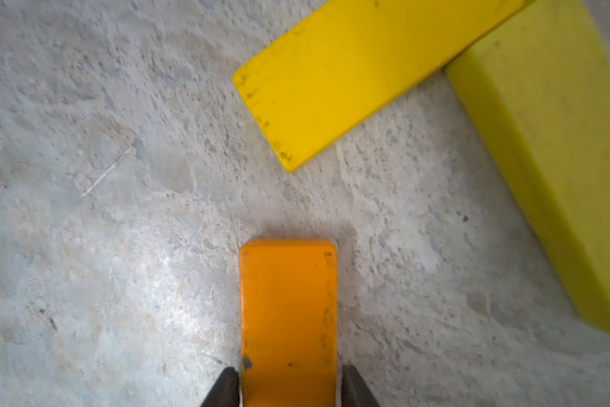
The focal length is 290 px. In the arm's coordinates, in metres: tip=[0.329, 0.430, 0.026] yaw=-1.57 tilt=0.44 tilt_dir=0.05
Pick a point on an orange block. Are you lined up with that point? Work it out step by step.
Orange block: at (286, 298)
Going straight down, the gripper lands at: (286, 379)
Offset right in the picture ≈ 0.000 m
Offset up in the picture ≈ 0.029 m
Picture right, in the arm's axes = (cos(yaw), sin(yaw)) = (cos(-1.57), sin(-1.57)) = (0.001, -1.000)
Picture up, in the arm's axes = (-sin(yaw), cos(yaw)) = (1.000, 0.001)
Move = offset right × picture right + offset up × picture up = 0.000 × (0.001, -1.000) + 0.029 × (1.000, 0.001) = (0.029, 0.000) m
New position = tip + move = (0.329, 0.430) + (0.029, 0.000) = (0.358, 0.430) m
Distance to move = √(0.029² + 0.000²) = 0.029 m
Lined up (within 0.02 m)? 0.029 ≥ 0.02, so no
